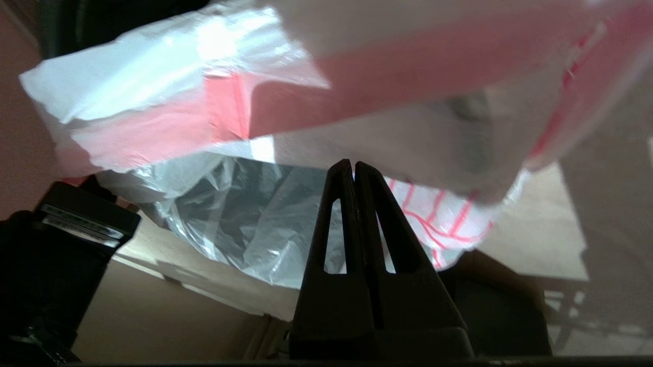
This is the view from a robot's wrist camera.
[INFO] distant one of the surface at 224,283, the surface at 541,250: the surface at 224,283
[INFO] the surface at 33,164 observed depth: 50 cm
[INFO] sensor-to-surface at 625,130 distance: 37 cm
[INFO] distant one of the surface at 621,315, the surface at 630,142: the surface at 621,315
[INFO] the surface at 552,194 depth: 46 cm
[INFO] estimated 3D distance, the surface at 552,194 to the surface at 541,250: 13 cm
